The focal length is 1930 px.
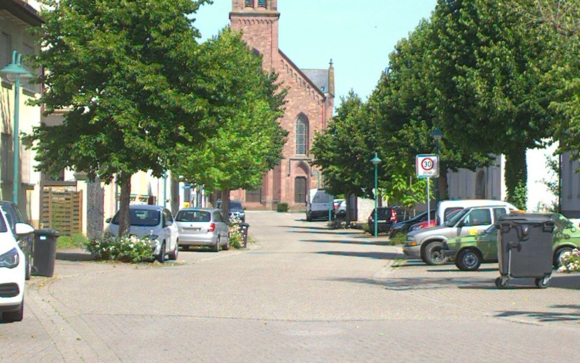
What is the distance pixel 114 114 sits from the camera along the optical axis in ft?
162

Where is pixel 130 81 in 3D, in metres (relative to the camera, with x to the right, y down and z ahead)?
(-4.12, -2.56, 49.90)

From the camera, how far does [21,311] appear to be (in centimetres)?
2145

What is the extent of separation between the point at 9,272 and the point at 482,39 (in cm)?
3818

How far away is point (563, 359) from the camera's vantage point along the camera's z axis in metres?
17.1

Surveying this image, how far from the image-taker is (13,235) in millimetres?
21402

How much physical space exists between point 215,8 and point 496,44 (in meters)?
10.1

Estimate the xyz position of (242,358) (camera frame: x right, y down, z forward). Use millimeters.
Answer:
(-416, 1556, 17054)

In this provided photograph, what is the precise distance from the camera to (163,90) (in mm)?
49913

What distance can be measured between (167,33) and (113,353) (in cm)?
3314

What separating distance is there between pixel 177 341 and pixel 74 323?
9.26 feet

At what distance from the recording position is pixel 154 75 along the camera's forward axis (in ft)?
163

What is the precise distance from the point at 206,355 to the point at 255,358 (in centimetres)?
56

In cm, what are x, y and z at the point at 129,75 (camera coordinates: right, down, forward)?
(-414, -272, 4993)

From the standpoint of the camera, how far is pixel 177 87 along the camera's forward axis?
4971cm

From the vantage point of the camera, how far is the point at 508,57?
56468 millimetres

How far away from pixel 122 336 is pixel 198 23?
31180mm

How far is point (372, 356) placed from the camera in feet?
56.8
